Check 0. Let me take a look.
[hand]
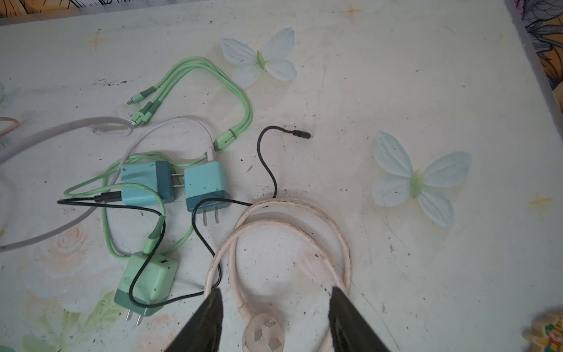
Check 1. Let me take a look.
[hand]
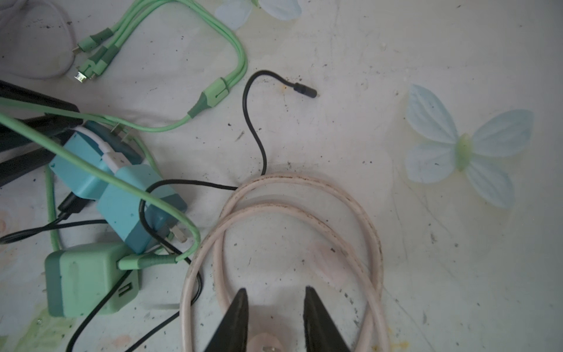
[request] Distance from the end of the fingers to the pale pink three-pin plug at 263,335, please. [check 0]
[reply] 10.2 cm
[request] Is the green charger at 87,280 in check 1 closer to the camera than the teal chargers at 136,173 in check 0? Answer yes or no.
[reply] yes
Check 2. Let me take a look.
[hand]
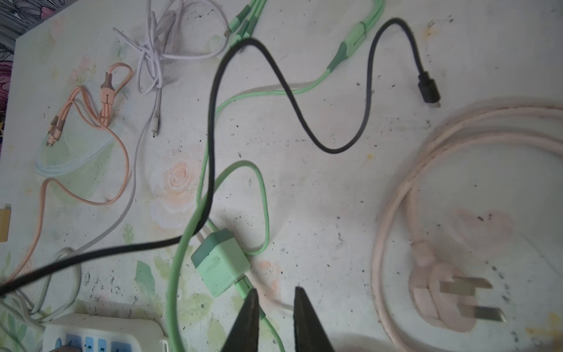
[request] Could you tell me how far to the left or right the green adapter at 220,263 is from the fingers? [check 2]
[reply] left 4.8 cm
